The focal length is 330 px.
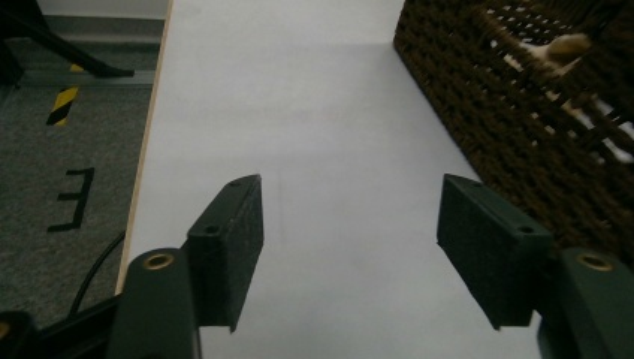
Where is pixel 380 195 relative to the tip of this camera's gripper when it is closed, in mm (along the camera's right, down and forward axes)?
(28, 2, 82)

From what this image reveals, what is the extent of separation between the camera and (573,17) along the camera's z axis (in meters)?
0.148

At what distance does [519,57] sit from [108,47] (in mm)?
1550

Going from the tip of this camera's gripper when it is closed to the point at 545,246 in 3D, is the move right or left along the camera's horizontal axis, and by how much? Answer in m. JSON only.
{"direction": "right", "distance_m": 0.038}

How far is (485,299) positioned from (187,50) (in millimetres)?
271

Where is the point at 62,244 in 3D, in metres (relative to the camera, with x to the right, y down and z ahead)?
(-0.627, 0.159, 0.789)

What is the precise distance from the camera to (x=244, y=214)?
0.082 metres

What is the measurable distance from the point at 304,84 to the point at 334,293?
6.45 inches

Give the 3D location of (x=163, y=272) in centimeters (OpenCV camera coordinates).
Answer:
(-2.9, 1.8, 6.2)

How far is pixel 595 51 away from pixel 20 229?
3.602 feet

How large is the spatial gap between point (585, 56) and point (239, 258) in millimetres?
171

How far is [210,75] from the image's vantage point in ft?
0.805

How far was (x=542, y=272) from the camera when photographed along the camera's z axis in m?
0.068

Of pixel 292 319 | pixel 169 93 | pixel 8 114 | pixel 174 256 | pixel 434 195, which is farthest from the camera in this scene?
pixel 8 114

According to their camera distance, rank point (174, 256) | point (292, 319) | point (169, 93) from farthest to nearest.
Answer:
point (169, 93) > point (292, 319) > point (174, 256)

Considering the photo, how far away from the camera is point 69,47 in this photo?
107.9cm

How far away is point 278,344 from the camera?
0.138 m

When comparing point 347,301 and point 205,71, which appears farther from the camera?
point 205,71

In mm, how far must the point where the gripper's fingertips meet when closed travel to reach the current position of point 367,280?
65

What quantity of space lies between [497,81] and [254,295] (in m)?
0.183

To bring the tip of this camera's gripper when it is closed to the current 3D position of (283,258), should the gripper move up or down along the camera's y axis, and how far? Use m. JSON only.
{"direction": "down", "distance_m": 0.032}

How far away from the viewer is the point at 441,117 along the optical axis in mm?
244

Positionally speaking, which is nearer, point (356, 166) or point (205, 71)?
point (356, 166)

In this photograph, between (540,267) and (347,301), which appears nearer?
(540,267)

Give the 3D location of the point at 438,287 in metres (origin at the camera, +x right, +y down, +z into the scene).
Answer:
(0.061, 0.054, 0.163)

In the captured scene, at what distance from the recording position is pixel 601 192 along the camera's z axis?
14.6 cm

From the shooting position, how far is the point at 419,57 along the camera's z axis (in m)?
0.269
